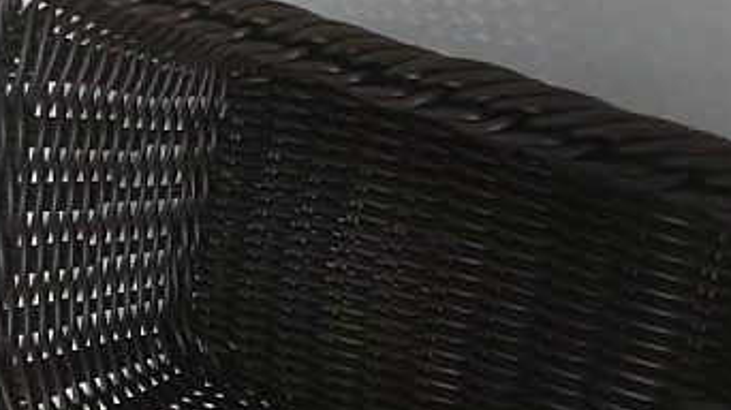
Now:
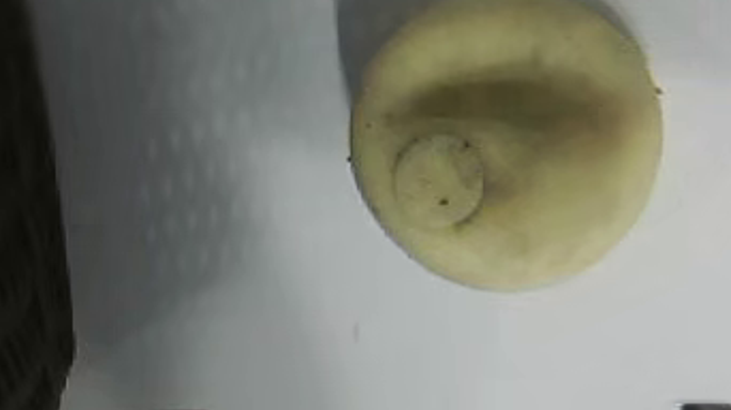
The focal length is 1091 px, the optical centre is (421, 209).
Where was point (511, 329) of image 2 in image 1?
out of view
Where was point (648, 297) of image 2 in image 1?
out of view
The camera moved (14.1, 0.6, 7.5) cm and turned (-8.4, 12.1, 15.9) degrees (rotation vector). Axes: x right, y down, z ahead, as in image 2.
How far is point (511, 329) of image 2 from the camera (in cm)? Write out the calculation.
In image 1: out of view, so can't triangulate
Estimated depth ≈ 23.5 cm
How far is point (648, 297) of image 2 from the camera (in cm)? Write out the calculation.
In image 1: out of view, so can't triangulate
Estimated depth ≈ 22.6 cm
